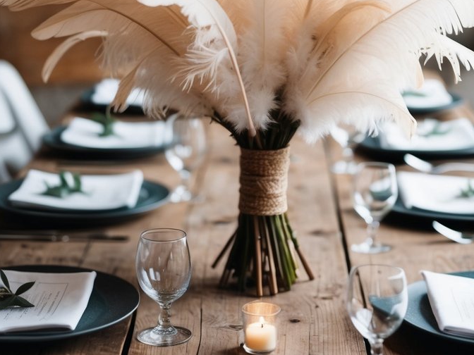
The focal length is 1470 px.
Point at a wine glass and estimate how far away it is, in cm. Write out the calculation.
Pixel: (163, 281)
Edge pixels: (163, 229), (164, 346)
Apparent size = sqrt((164 - 163)^2 + (346 - 229)^2) = 117 px
True size: about 12.8 cm
Depth = focal length * true size / apparent size = 1470 * 12.8 / 117 = 160.8 cm
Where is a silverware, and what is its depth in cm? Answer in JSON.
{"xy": [53, 235], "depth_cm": 196.6}
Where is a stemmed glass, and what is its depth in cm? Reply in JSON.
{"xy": [376, 316], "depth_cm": 152.4}
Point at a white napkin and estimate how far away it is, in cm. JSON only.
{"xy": [451, 189], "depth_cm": 213.3}
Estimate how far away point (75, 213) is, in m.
2.020
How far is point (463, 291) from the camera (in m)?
1.687
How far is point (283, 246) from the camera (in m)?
1.782
